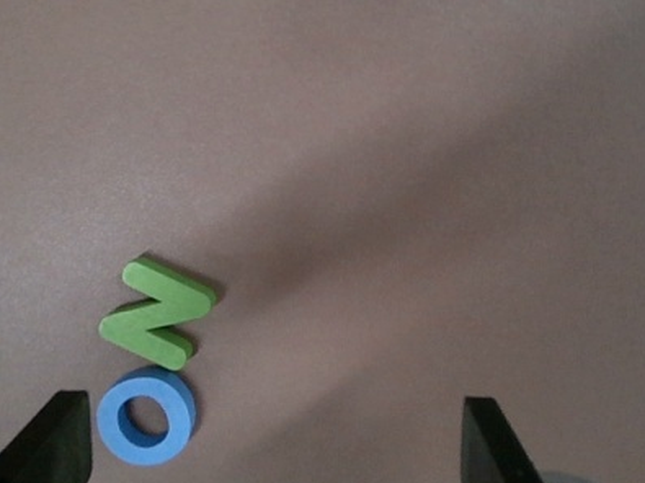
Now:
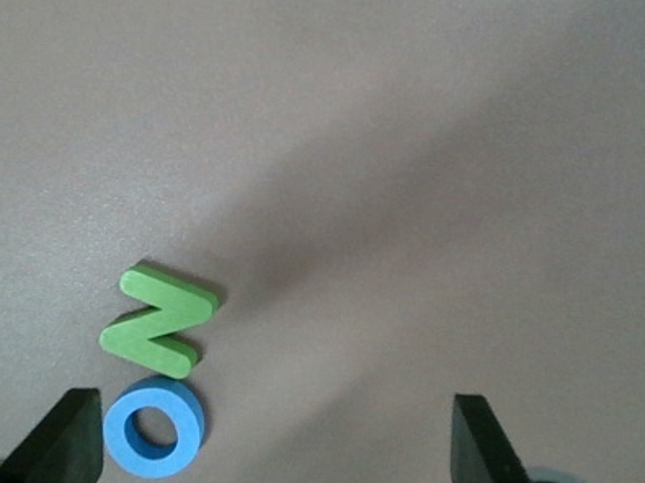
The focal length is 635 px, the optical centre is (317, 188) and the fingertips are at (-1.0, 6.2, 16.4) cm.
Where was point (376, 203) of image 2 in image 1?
[375, 212]
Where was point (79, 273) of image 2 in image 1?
[82, 262]
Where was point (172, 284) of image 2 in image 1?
[173, 278]
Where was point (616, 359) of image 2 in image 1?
[599, 372]
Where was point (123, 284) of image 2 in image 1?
[125, 275]
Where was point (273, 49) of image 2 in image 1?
[285, 58]
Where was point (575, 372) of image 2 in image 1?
[560, 382]
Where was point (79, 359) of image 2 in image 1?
[77, 346]
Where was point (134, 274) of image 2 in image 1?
[136, 266]
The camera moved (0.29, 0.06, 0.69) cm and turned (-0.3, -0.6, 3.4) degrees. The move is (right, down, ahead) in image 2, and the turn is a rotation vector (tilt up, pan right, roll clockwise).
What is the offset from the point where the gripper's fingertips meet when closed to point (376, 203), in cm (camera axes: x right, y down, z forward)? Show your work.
In image 1: (375, 212)
Lens distortion: small
With the camera's turn undone = (375, 212) rotated by (0.3, 0.6, -3.4) degrees = (383, 205)
Shift in x = 383 - 376 = 7 px, too small to triangulate
Depth by eye: about 20.5 cm
Right of the camera = (x - centre x) * depth / focal length = (376 - 317) * 20.5 / 635 = 1.9 cm
Down from the camera = (y - centre y) * depth / focal length = (203 - 188) * 20.5 / 635 = 0.5 cm
From the fingertips = (right, down, depth) - fingertips = (1.9, 0.5, 20.5) - (-1.0, 6.2, 16.4) = (2.9, -5.7, 4.1) cm
Is that point where the fingertips would close? no
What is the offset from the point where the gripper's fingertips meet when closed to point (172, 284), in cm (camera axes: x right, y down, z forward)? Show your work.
In image 1: (173, 278)
Lens distortion: small
With the camera's turn undone = (173, 278) rotated by (0.3, 0.6, -3.4) degrees = (186, 283)
Shift in x = 186 - 172 = 14 px
Pixels from centre = 186 - 317 = -131 px
Depth = (focal length * move right - pixels from centre * move ahead) / shift = (635 * 0.29 - (-131) * 0.69) / 14 = (184.15 - (-90.39)) / 14 = 274.54 / 14 = 19.6 cm
Right of the camera = (x - centre x) * depth / focal length = (172 - 317) * 19.6 / 635 = -4.5 cm
Down from the camera = (y - centre y) * depth / focal length = (284 - 188) * 19.6 / 635 = 3.0 cm
From the fingertips = (right, down, depth) - fingertips = (-4.5, 3.0, 19.6) - (-1.0, 6.2, 16.4) = (-3.5, -3.2, 3.2) cm
Is that point where the fingertips would close? no
